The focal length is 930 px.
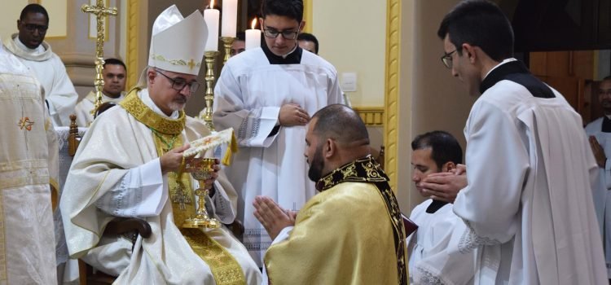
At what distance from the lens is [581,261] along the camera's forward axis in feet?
9.98

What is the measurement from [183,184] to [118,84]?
3203 mm

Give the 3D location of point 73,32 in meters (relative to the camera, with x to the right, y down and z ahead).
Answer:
(-2.21, -1.05, 8.84)

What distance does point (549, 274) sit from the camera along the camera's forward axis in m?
2.99

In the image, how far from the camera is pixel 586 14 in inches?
320

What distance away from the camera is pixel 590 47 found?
8141mm

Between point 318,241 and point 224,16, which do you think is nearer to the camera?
point 318,241

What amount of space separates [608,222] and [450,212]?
12.8ft

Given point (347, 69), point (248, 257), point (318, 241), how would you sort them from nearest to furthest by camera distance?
point (318, 241)
point (248, 257)
point (347, 69)

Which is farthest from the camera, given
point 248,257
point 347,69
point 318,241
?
point 347,69

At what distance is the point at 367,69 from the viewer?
725cm

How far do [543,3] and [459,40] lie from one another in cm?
547

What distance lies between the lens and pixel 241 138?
186 inches

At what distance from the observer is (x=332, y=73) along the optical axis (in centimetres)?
495

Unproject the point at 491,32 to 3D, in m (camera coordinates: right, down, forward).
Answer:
(0.63, -0.37, 3.13)

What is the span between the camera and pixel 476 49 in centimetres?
314

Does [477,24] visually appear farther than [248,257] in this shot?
No

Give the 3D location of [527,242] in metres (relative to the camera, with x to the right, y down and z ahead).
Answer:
(0.71, 0.32, 2.98)

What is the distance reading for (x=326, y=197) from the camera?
300cm

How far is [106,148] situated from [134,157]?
0.14m

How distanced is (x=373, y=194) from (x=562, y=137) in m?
0.65

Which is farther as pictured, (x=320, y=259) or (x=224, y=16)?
(x=224, y=16)

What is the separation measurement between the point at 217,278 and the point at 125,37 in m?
5.20
